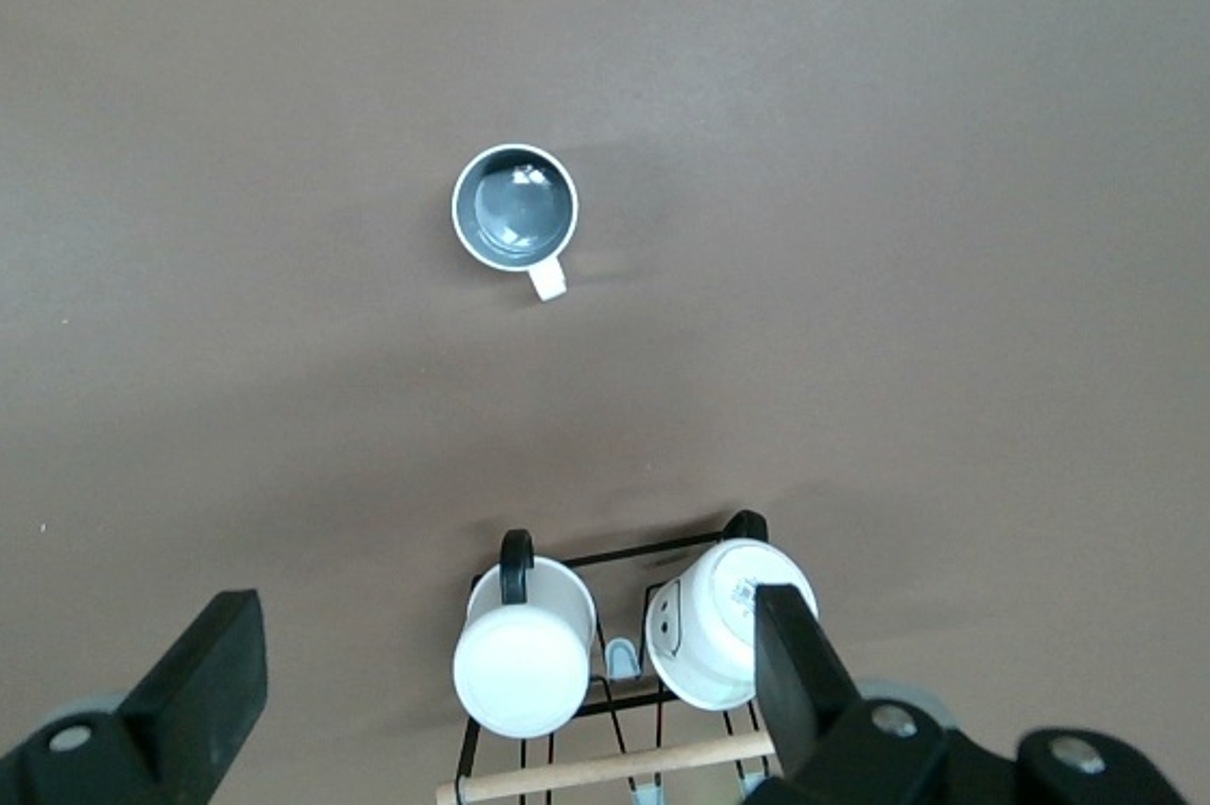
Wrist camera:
How wide is the cup at x=524, y=644 from the gripper's point of view, in cm? Leave out the unit.

7.9

How long is the cup at x=524, y=644, as best you can tell, in cm? Leave out the unit.

11.9

